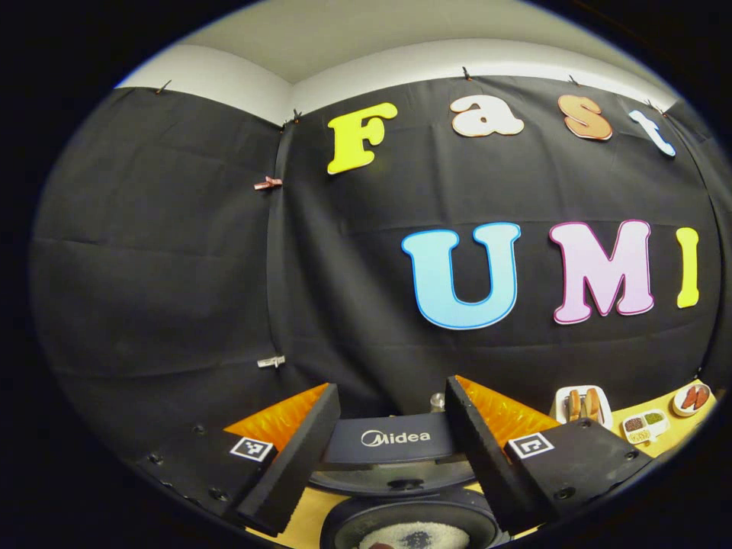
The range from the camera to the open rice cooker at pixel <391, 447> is 10.2 cm.
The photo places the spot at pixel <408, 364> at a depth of 62.1 cm.
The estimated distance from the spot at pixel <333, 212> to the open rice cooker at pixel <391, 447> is 77.3 cm.
